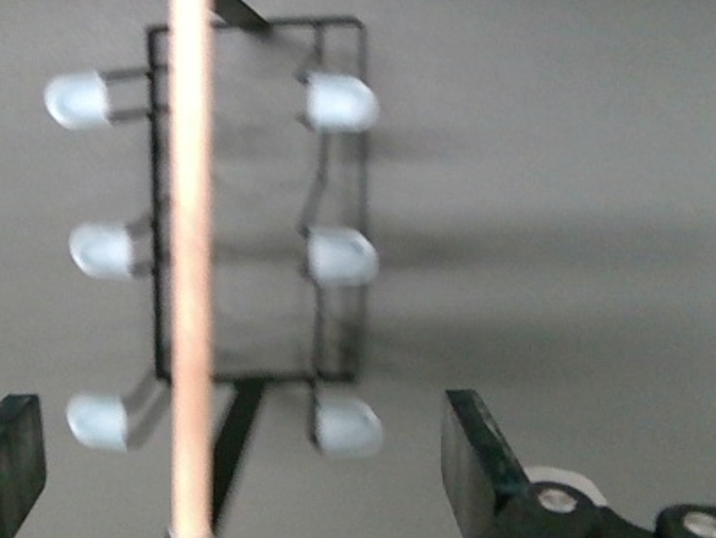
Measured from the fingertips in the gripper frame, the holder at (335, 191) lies 4cm to the right, 3cm up and 27cm forward.
